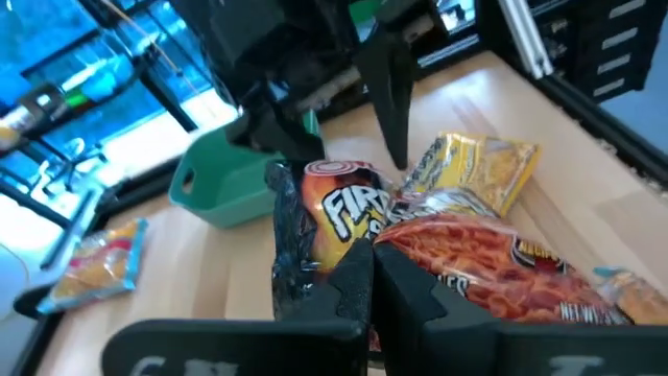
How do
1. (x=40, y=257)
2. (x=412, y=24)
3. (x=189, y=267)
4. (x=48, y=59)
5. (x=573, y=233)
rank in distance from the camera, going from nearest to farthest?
(x=412, y=24) < (x=573, y=233) < (x=189, y=267) < (x=40, y=257) < (x=48, y=59)

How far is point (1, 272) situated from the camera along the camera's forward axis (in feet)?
8.349

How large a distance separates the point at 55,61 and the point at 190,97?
124.4 cm

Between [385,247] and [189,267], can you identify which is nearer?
[385,247]

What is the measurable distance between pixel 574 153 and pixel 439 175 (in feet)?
0.440

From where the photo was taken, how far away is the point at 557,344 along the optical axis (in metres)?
0.035

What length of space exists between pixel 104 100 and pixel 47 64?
187.9 cm

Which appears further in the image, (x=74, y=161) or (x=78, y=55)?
(x=74, y=161)

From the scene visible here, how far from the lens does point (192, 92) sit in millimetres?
2692

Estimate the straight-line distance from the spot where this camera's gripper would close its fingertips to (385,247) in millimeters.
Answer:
13

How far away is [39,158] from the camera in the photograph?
3.236 meters

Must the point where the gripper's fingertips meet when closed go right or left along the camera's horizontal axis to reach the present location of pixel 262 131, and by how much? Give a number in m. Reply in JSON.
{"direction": "left", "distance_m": 0.066}

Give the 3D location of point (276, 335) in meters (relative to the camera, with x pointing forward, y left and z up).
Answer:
(0.035, 0.006, -0.015)

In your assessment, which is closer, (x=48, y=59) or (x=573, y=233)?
(x=573, y=233)

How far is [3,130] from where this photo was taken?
1688 millimetres

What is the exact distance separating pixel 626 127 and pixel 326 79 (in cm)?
29.8

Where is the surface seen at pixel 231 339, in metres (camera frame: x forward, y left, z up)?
(0.035, 0.011, -0.015)

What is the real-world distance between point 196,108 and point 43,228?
1638mm

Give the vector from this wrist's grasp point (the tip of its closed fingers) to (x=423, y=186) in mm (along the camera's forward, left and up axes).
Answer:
(232, -77, 24)

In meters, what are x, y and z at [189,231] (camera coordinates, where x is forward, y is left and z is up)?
(0.501, 0.220, -0.059)

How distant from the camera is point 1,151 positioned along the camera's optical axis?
1.718 metres

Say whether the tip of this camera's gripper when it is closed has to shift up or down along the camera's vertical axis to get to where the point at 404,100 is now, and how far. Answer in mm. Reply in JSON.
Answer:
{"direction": "up", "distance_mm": 81}

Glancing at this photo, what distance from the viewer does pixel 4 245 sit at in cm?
281.9

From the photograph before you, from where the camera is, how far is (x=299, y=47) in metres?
0.229

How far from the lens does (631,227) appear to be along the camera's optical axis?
0.268 metres

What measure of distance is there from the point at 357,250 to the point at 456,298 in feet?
0.109

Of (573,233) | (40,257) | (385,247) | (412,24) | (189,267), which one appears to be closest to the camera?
(385,247)
